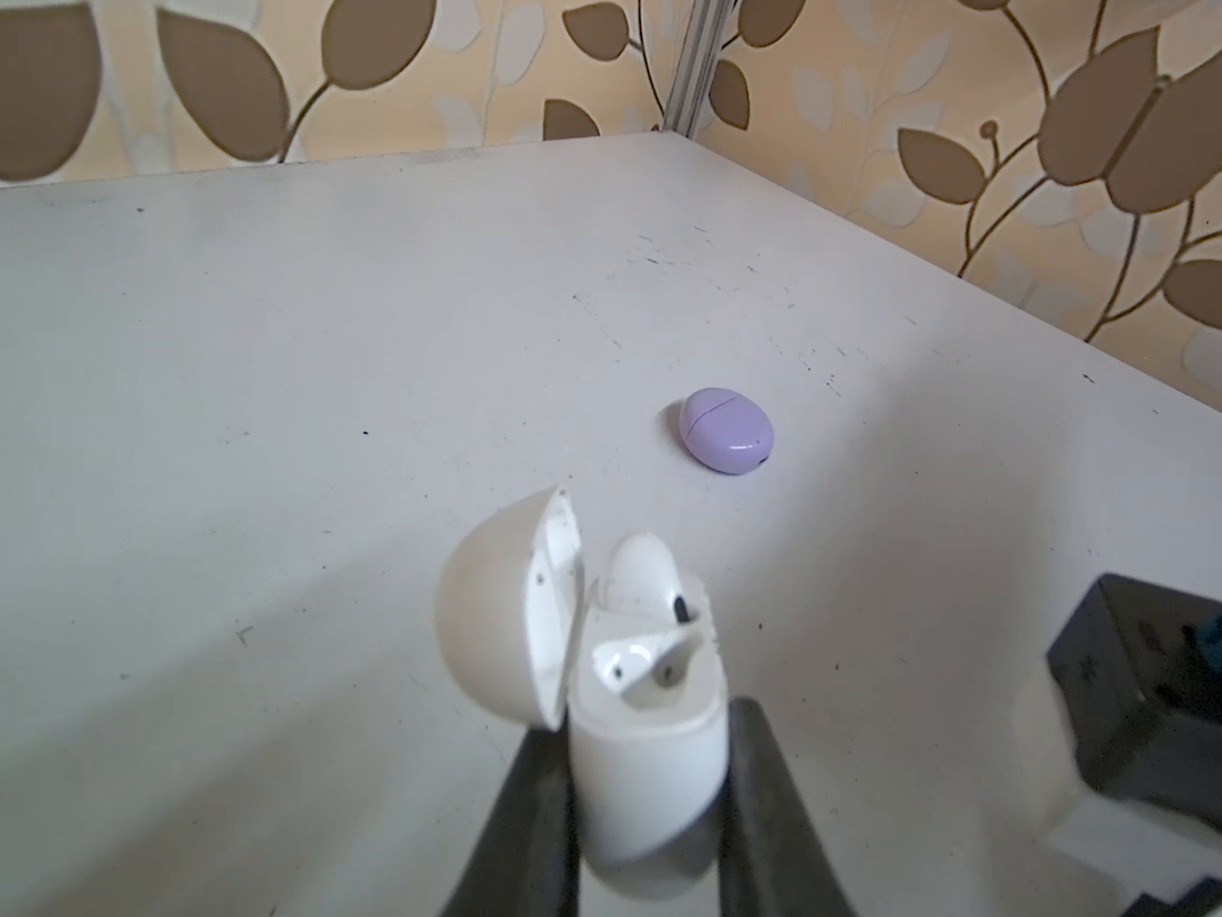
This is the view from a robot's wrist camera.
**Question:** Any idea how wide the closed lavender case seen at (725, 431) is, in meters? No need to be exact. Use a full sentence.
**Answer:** The closed lavender case seen at (725, 431) is approximately 0.05 m in width.

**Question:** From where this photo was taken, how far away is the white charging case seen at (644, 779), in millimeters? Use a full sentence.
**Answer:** In this image, the depth of the white charging case seen at (644, 779) is roughly 73 mm.

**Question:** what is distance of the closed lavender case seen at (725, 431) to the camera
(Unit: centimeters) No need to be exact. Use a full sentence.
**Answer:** From the viewpoint of this photo, the closed lavender case seen at (725, 431) is 31 cm away.

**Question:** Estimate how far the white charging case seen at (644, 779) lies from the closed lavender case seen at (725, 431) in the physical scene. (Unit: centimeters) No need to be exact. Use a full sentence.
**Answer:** The closed lavender case seen at (725, 431) and the white charging case seen at (644, 779) are 24 cm apart.

